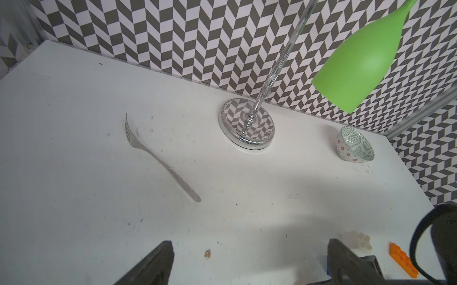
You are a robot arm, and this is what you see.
From the tips of the fingers, how far forward along the approach axis is the metal fork @ (135, 144)? Use centimeters. Round it. Digits only. 18
Is the target, the metal fork @ (135, 144), left or right of where the fingers are? left
